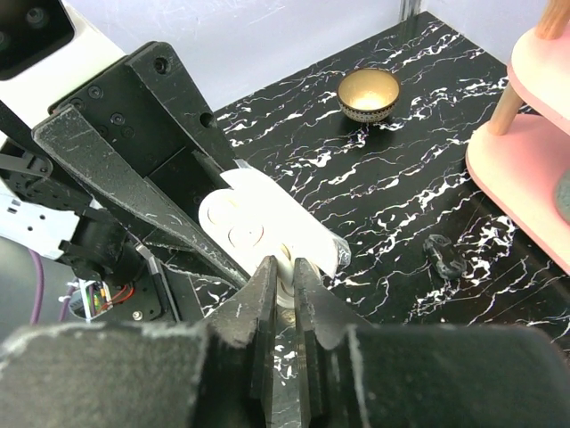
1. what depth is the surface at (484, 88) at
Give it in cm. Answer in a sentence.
From the viewpoint of this photo, the surface at (484, 88) is 64.8 cm away.
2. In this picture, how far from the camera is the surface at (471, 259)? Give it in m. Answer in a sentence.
The surface at (471, 259) lies at roughly 0.497 m from the camera.
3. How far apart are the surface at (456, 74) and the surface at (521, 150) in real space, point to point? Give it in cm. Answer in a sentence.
The 3D distance between the surface at (456, 74) and the surface at (521, 150) comes to 22.7 cm.
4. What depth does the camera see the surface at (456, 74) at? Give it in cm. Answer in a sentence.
The distance from the camera to the surface at (456, 74) is 67.6 cm.
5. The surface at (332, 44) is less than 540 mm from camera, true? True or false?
False
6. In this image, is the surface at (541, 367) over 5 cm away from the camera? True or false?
False
